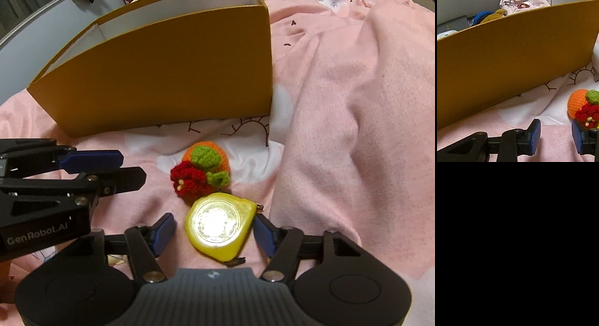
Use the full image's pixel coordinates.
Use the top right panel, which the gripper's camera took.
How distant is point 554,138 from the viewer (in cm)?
18.9

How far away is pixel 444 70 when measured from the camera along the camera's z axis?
15.1 cm

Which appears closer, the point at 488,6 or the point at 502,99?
the point at 502,99

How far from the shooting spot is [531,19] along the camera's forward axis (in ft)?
0.505

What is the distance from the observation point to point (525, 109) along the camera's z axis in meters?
0.214

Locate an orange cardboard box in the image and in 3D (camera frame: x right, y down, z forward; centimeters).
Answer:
(501, 58), at (-1.7, -2.3, 17.4)

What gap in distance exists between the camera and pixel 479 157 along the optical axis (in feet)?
0.257

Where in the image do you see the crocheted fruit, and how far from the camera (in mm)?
(583, 103), 186 mm

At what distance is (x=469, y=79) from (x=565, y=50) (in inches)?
4.83

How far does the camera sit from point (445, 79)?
15.9cm

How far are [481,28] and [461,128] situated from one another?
12.4 centimetres

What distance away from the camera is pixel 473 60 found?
0.159m

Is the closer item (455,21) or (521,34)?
(521,34)

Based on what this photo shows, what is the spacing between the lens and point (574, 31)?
191 millimetres

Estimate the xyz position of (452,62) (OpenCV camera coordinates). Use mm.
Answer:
(-61, -17, 150)

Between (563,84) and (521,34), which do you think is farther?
(563,84)

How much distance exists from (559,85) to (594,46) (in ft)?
0.274

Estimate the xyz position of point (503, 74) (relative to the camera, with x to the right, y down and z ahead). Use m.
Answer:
(-0.017, -0.008, 0.190)

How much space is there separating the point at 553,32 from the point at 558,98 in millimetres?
99

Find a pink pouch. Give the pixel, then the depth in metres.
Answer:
(521, 1), 0.295 metres
